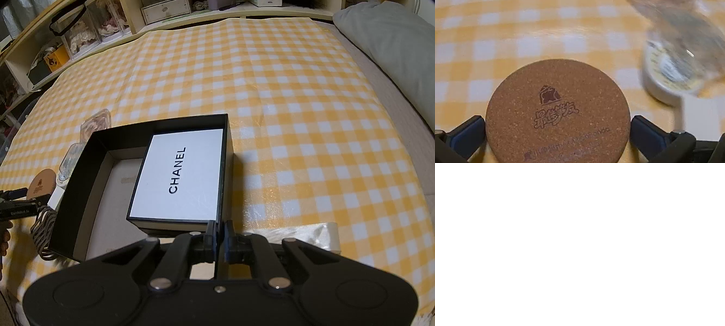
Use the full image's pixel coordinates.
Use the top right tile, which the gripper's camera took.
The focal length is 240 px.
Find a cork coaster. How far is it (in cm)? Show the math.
Location: (557, 122)
Edges: (486, 122), (630, 121)
Span in the image = sqrt((630 - 486)^2 + (122 - 121)^2) = 144 px
Physical span ≈ 8.6 cm
Distance from the camera = focal length * physical span / span in the image = 240 * 8.6 / 144 = 14.3 cm
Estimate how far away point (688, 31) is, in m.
0.186
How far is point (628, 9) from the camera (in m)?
0.232
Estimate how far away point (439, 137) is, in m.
0.097
